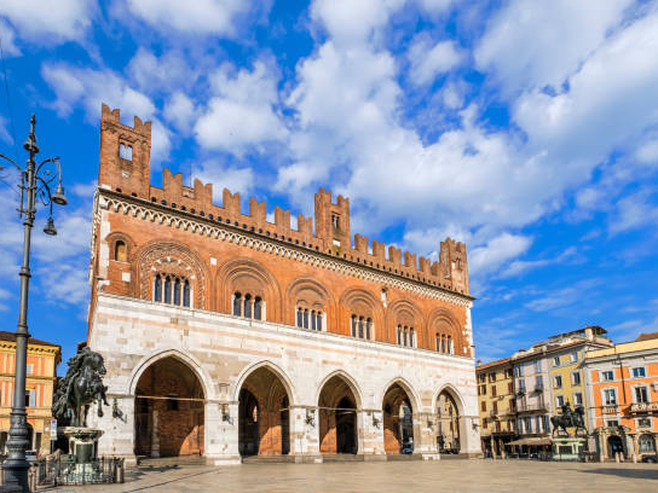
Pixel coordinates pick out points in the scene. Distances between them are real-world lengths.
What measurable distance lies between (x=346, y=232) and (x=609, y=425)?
1082 inches

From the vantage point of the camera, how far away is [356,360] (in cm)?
3225

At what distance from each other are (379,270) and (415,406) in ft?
28.2

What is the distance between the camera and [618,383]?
4553cm

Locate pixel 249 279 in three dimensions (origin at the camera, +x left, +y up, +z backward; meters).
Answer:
(4.01, -1.68, -29.02)

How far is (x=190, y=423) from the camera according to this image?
2735 centimetres

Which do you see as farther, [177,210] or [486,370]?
[486,370]

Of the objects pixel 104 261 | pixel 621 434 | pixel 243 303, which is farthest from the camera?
pixel 621 434

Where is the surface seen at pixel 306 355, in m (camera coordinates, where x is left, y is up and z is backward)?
(1.16, -5.65, -29.69)

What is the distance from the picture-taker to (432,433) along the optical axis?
1387 inches

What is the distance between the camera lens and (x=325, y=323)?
106ft

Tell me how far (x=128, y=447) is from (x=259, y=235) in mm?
12194

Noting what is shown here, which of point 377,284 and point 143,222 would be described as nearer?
point 143,222

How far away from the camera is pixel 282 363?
93.3 ft

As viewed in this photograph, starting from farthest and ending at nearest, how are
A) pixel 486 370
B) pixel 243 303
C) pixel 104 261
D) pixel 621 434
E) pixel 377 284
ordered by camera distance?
pixel 486 370
pixel 621 434
pixel 377 284
pixel 243 303
pixel 104 261

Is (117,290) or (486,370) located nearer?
(117,290)

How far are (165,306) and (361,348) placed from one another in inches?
490

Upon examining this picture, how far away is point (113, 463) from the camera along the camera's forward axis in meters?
16.3

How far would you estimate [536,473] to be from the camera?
21556mm

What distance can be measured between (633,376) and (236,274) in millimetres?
33186

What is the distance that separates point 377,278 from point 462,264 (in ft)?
32.1

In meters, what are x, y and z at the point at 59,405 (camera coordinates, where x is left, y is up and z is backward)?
(7.71, -4.56, -16.36)

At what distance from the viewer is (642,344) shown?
44527 millimetres
